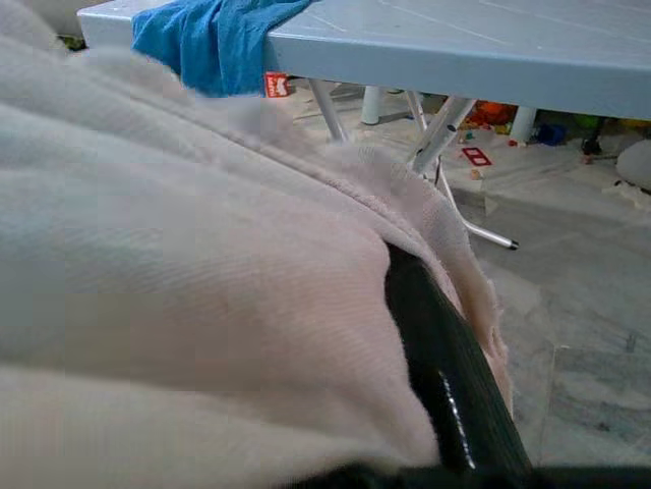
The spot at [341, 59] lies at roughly 458 mm from the camera.
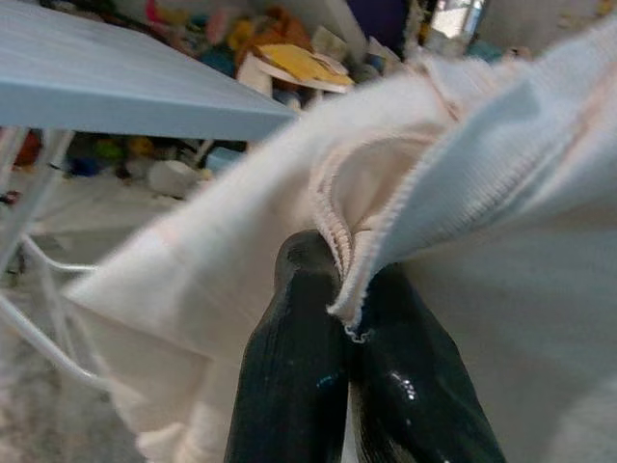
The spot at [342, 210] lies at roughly 83 mm from the camera.
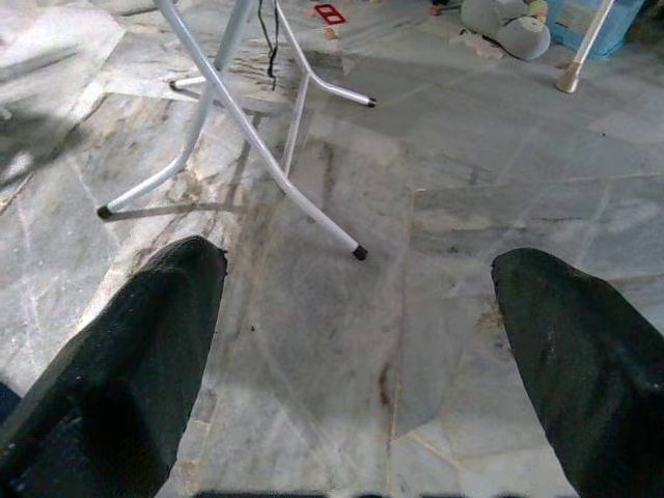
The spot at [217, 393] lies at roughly 754 mm from the camera.
